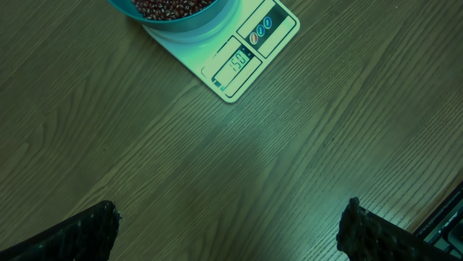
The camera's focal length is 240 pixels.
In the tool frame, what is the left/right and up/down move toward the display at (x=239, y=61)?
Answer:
right: 0.009 m; up: 0.016 m
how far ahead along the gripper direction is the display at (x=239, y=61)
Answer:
0.260 m
